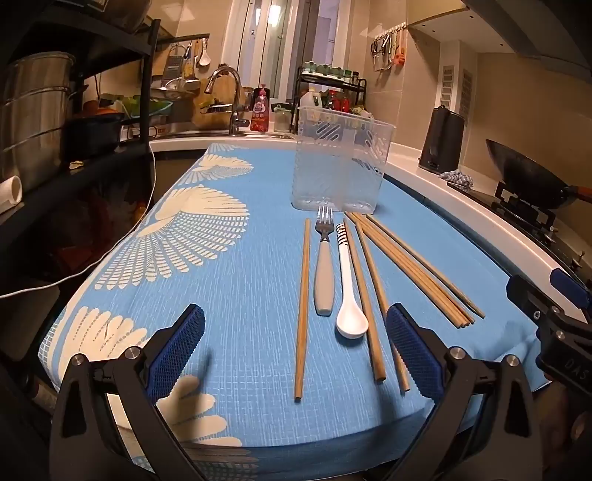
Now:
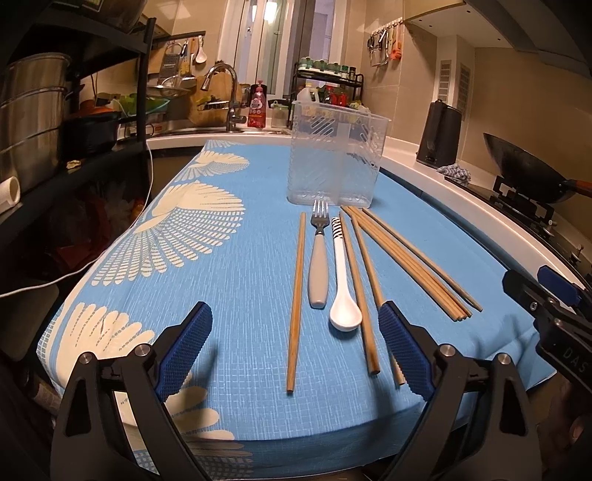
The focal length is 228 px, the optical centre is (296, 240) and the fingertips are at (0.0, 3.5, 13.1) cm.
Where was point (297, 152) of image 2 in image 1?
[302, 157]
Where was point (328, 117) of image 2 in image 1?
[334, 123]
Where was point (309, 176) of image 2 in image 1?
[314, 182]
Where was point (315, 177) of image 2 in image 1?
[320, 183]
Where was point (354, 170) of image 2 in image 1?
[359, 175]
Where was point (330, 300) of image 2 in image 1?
[337, 308]
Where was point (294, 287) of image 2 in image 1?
[300, 294]
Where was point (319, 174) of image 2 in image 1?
[324, 180]
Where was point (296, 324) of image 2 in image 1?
[303, 331]
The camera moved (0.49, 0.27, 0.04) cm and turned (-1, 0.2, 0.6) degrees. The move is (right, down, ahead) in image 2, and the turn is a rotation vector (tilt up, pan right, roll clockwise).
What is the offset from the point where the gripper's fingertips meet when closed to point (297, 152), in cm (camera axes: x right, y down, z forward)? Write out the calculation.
Same point in image 1: (302, 157)
Lens distortion: small
Corrected for the turn = (302, 157) rotated by (1, -0.2, -0.6) degrees = (300, 152)
Parallax in x = 300 - 297 = 3 px, too small to triangulate
Estimated depth ≈ 30.9 cm
Right of the camera ≈ 0.1 cm
Down from the camera ≈ -12.6 cm
Offset = (right, down, depth) - fingertips = (0.1, -12.6, 30.9) - (0.0, 3.5, 13.1) = (0.1, -16.1, 17.8) cm
Between the fingers? no
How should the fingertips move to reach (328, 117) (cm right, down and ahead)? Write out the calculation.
Same point in image 1: (334, 123)
Lens distortion: too large to triangulate
Estimated depth ≈ 28.2 cm
Right of the camera ≈ 4.5 cm
Down from the camera ≈ -17.1 cm
Offset = (right, down, depth) - fingertips = (4.5, -17.1, 28.2) - (0.0, 3.5, 13.1) = (4.5, -20.6, 15.1) cm
Between the fingers? no
